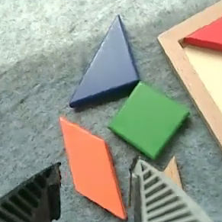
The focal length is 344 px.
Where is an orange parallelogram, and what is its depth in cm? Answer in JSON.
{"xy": [93, 166], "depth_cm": 20.8}
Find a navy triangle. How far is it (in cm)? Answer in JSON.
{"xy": [106, 66], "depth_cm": 21.7}
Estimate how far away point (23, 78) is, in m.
0.242
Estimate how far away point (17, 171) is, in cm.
23.2
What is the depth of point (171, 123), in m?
0.201
